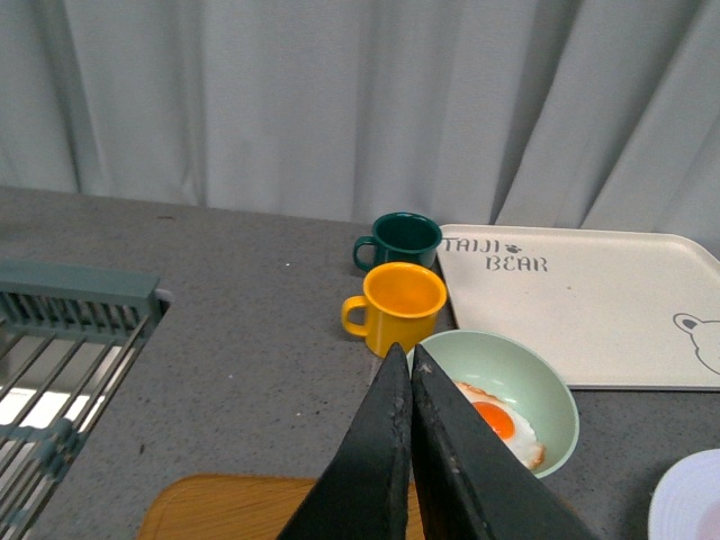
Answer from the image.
Which sits in front relative to the camera, the plate located at (689, 500) or pixel (324, 163)?
The plate located at (689, 500) is in front.
The green bowl located at (540, 378) nearer to the lens than pixel (609, 204)?
yep
Who is nearer to the camera, pixel (692, 300) or pixel (284, 420)?
That's pixel (284, 420).
distance from camera to pixel (145, 65)?
52.1 centimetres from the camera.
